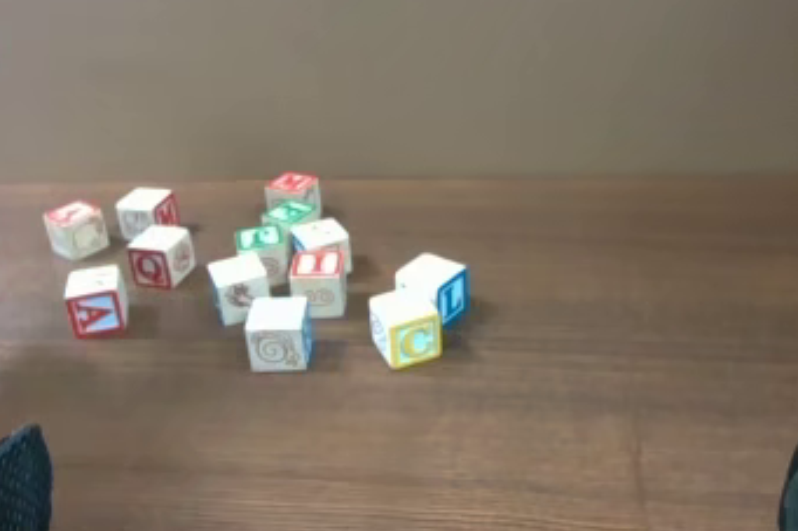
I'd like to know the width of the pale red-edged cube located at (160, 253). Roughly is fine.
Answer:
0.04 meters
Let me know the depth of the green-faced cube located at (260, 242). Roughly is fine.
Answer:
0.48 meters
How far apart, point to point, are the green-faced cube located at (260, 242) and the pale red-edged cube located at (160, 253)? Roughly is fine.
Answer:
0.07 meters
